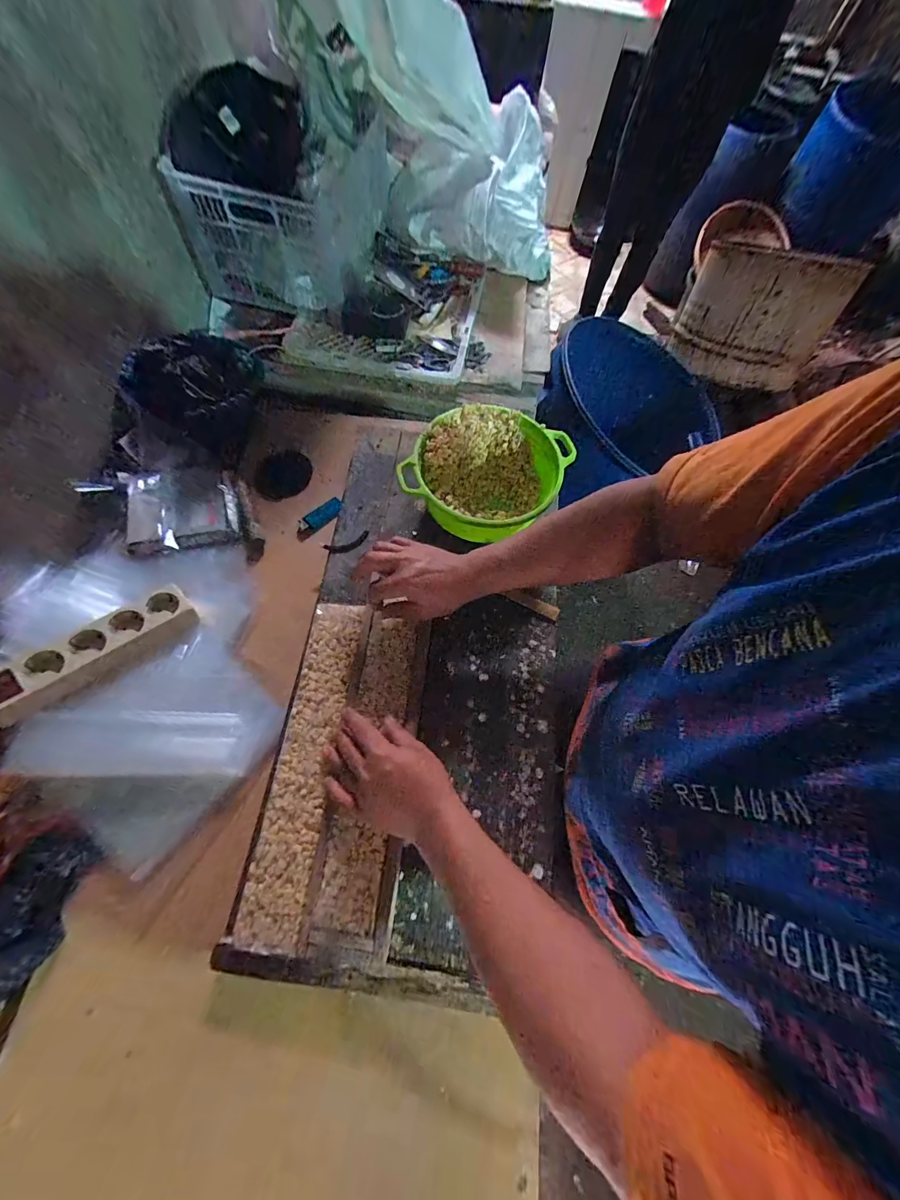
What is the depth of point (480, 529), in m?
0.54
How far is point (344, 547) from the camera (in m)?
0.59
